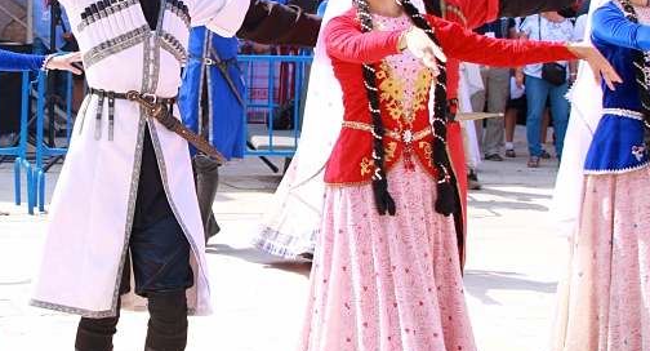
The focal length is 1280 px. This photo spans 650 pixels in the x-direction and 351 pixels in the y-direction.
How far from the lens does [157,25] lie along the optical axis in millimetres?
3797

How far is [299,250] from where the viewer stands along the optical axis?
285 inches

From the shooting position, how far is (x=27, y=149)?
11.7 meters

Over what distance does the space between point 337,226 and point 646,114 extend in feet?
4.70

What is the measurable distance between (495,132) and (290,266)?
6.85 m

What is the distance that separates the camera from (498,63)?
13.0ft

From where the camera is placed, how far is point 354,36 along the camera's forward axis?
150 inches

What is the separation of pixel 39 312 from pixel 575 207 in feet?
8.50

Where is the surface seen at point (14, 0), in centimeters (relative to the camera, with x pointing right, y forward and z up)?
(-337, 1362, 190)

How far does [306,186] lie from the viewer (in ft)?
14.7

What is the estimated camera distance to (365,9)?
13.3 feet

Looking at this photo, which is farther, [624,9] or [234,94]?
[234,94]

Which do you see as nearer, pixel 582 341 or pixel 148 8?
pixel 148 8

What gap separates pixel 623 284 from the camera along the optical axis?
4732 mm

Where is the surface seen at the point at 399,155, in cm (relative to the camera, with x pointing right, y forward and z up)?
(23, 401, 6)

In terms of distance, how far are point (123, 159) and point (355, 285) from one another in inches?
31.7

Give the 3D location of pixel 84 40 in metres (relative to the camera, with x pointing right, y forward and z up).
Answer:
(-0.72, 3.78, 0.40)

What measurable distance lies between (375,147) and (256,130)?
9.55 meters

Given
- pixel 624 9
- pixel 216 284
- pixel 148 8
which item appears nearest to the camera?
pixel 148 8

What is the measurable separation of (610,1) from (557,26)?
26.2 ft

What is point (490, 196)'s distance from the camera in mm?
10873

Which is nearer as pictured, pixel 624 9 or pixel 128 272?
pixel 128 272

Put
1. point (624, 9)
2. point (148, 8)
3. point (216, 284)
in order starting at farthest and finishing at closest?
point (216, 284)
point (624, 9)
point (148, 8)
